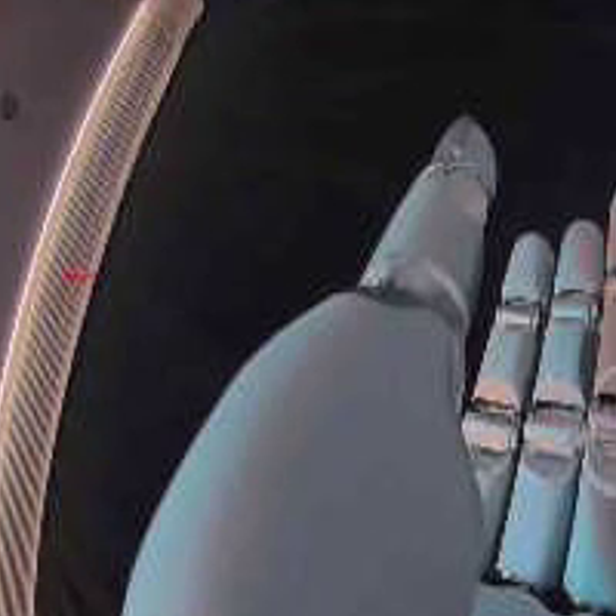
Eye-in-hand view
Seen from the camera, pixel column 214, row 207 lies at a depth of 43.5 inches.
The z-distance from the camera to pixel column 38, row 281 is 51.9 inches.
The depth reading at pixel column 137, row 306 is 46.8 inches.
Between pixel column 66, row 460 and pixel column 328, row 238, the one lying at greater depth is pixel column 66, row 460.
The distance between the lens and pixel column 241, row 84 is 48.8 inches.
